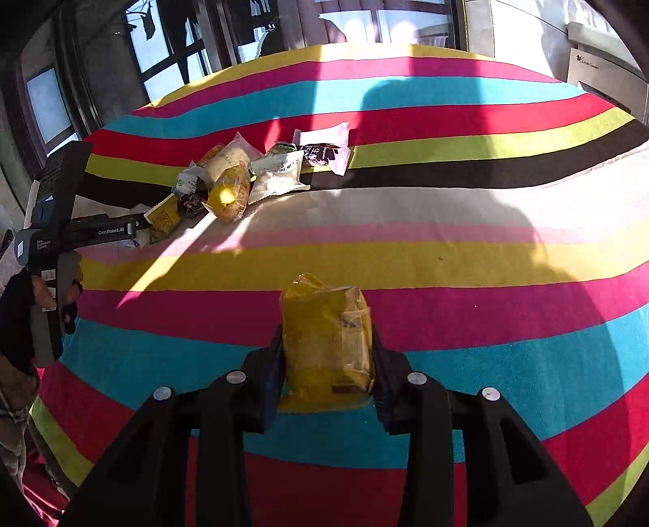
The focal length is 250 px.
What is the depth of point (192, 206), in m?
0.26
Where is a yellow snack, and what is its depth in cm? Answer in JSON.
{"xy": [327, 341], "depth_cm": 9.1}
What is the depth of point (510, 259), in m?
0.16
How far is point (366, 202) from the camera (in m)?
0.23
